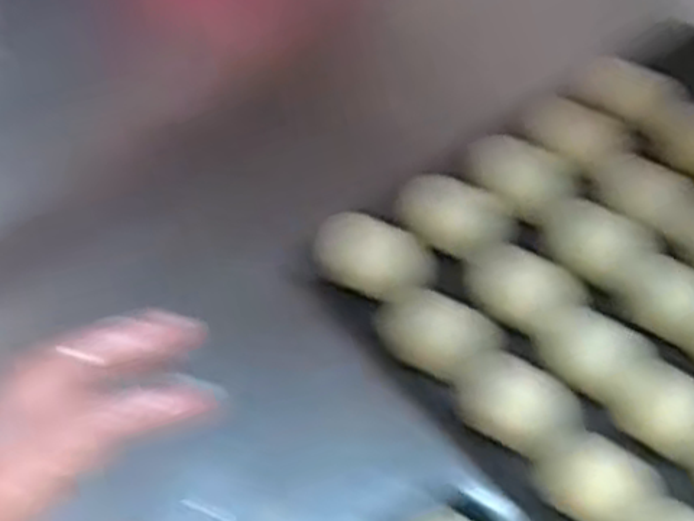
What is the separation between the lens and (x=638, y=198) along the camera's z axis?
0.76 metres

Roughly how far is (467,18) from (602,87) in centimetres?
25.7

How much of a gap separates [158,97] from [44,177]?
5.59 inches

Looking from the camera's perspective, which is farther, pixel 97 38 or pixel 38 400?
pixel 97 38

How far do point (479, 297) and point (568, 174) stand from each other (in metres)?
0.12

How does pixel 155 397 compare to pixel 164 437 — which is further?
pixel 164 437

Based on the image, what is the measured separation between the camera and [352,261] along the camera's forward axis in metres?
0.68

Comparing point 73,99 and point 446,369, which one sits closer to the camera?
point 446,369

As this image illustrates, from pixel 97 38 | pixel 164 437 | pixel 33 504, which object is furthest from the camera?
pixel 97 38

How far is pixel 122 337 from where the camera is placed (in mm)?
362

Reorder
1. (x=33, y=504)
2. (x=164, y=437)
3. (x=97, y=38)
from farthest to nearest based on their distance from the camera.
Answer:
(x=97, y=38) > (x=164, y=437) > (x=33, y=504)

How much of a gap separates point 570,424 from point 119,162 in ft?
2.07

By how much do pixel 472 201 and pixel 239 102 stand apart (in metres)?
0.43

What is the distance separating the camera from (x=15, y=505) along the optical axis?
32.9cm

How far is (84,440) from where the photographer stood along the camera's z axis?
0.34m

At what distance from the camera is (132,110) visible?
3.541 feet

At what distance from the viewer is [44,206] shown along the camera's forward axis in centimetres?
108.7

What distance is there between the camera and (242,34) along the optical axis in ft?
3.45

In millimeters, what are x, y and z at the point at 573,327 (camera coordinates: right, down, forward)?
(142, 42, 655)

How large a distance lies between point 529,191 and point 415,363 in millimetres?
158

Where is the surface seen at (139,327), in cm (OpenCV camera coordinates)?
(-7.2, 2.3, 36.4)

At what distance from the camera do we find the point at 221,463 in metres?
0.63

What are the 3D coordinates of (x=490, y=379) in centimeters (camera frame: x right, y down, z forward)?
(8.8, 7.3, 63.9)
